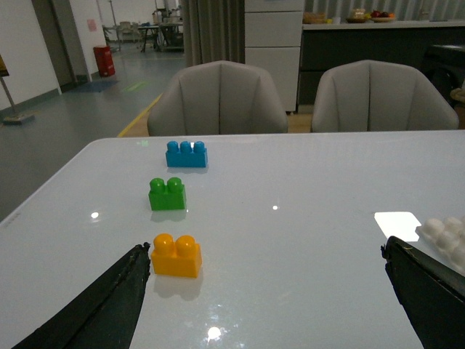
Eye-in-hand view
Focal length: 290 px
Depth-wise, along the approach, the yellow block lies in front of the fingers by 8.4 inches.
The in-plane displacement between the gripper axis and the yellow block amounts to 3.3 inches to the left and 8.6 inches down.
